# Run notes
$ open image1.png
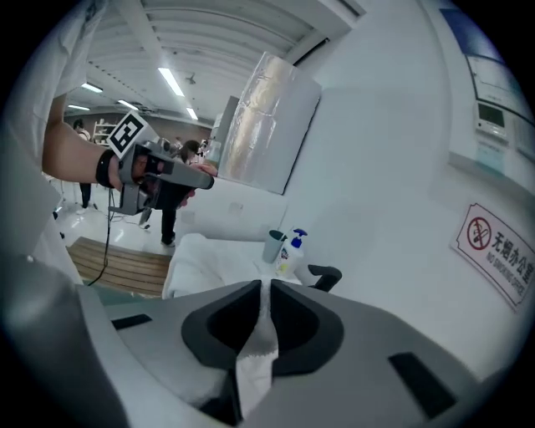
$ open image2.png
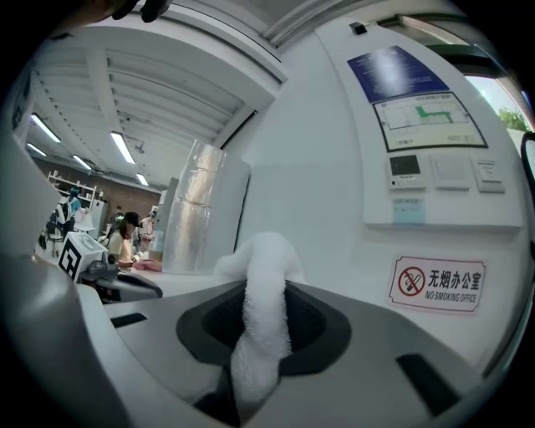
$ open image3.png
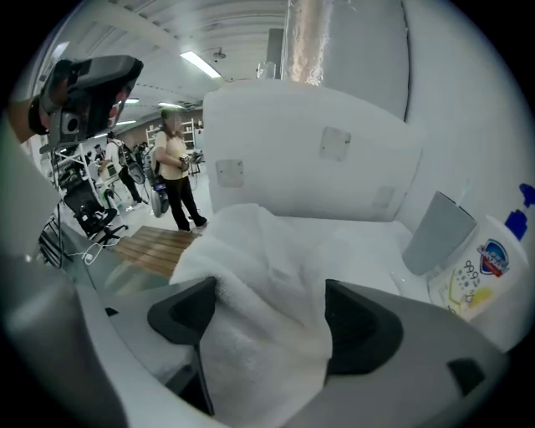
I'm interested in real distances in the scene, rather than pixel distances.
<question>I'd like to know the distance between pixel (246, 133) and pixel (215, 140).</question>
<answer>64 mm</answer>
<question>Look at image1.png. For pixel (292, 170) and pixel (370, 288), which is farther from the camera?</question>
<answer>pixel (292, 170)</answer>
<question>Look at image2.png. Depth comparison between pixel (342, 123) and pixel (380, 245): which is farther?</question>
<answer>pixel (342, 123)</answer>
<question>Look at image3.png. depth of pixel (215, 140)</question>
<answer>209 mm</answer>
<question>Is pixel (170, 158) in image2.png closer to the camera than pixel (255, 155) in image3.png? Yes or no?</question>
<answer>no</answer>
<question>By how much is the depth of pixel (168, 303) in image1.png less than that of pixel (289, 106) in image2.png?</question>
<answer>618 mm</answer>
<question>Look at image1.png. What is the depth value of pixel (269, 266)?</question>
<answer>483 mm</answer>
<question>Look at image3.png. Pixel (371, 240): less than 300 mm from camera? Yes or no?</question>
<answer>yes</answer>
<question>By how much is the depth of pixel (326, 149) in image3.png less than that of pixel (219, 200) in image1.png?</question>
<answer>309 mm</answer>
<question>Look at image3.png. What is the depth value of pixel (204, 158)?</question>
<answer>228 mm</answer>
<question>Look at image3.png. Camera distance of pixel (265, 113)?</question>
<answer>183 mm</answer>
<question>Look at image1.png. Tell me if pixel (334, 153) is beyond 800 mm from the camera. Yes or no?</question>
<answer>no</answer>
